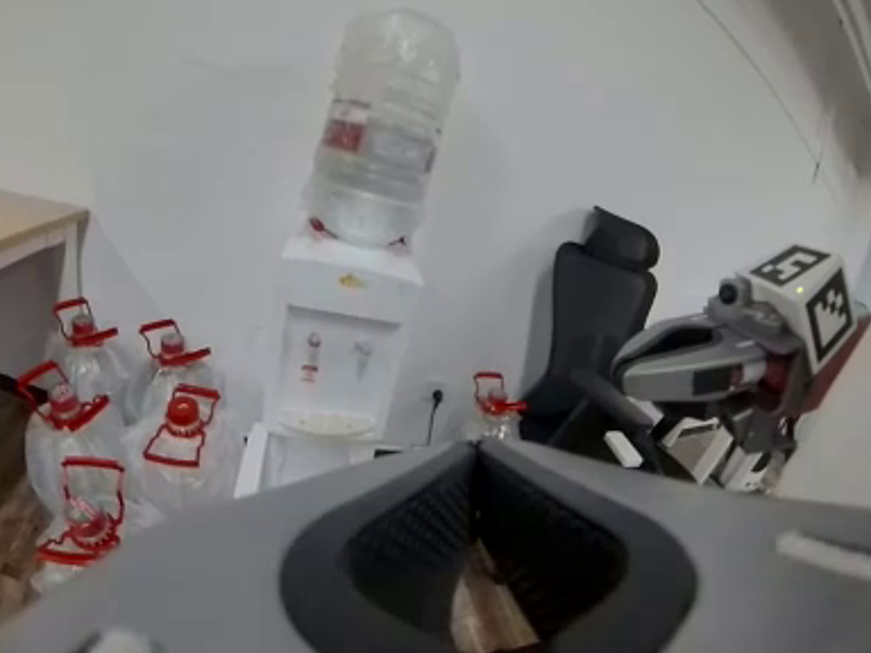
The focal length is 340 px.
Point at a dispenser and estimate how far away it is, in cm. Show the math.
Position in the image: (339, 363)
Edge pixels: (278, 361), (396, 383)
Apparent span = √((396 - 278)² + (383 - 361)²) = 120 px
Actual span ≈ 27.6 cm
Depth = focal length × actual span / apparent span = 340 × 27.6 / 120 = 78.2 cm
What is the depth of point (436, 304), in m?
1.078
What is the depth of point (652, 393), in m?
0.208
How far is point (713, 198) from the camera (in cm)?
132.4
